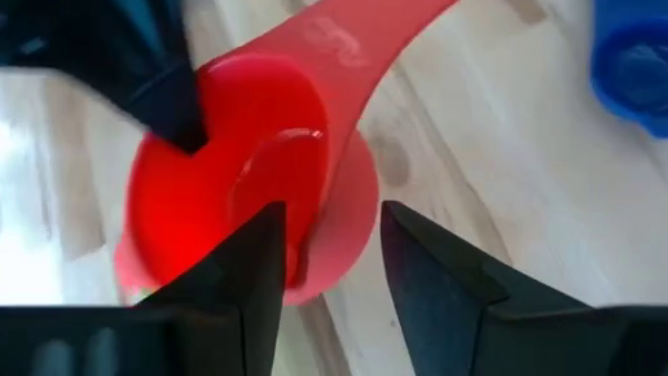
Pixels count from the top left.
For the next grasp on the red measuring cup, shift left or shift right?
Left.
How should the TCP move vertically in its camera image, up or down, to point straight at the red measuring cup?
Up.
